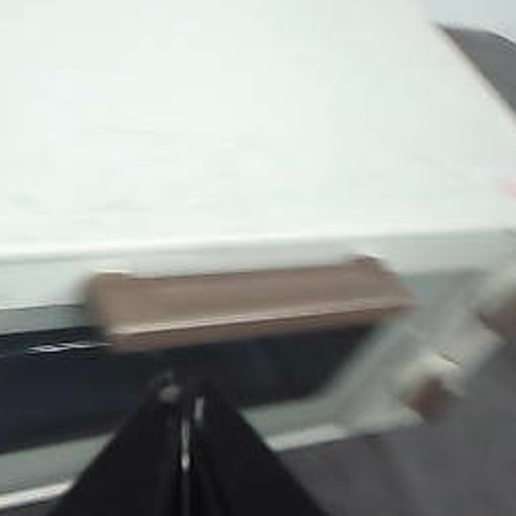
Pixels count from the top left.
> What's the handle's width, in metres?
0.025 m.
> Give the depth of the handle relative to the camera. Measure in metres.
0.327 m.
